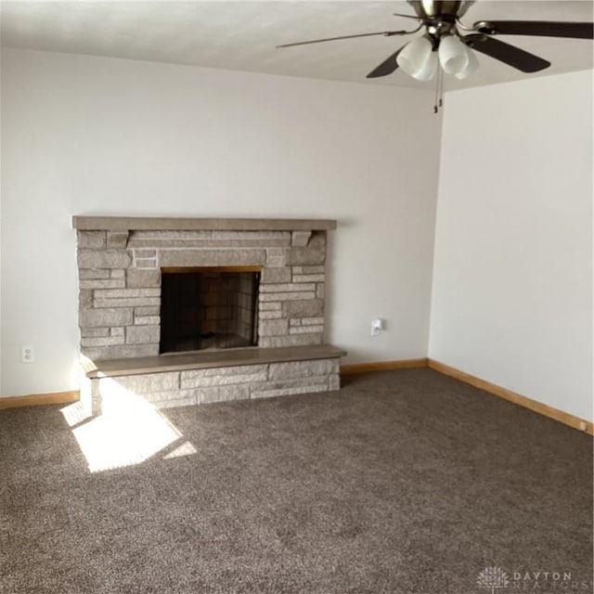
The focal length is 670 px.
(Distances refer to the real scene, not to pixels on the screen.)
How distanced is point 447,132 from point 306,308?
1.81m

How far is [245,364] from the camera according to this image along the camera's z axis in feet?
14.6

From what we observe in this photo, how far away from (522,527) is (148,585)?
162 cm

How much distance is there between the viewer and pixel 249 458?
354 cm

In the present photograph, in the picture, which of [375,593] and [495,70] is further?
[495,70]

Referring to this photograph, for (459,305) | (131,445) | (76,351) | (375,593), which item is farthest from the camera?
(459,305)

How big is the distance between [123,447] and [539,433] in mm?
2473

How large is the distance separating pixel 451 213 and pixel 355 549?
3.19 m

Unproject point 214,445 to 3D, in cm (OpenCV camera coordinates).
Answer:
(-45, 82, 368)

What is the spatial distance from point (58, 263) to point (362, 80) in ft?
8.01

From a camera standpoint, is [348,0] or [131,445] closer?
[348,0]

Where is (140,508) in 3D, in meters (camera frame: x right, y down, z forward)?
(-0.70, 0.94, 2.97)

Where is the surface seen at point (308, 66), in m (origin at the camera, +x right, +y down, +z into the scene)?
(0.07, -1.47, 4.25)

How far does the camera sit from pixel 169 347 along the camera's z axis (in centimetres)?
458

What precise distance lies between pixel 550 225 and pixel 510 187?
18.1 inches

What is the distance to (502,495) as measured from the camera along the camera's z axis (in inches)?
128

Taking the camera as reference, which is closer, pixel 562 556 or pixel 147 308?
pixel 562 556

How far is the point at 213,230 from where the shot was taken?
4.46 m

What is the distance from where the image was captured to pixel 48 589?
93.3 inches

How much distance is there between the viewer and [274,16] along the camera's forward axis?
2.99 m

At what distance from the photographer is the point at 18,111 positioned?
13.0ft

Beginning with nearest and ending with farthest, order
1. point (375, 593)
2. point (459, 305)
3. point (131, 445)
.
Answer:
point (375, 593), point (131, 445), point (459, 305)

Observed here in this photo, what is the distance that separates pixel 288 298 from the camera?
4.80 meters
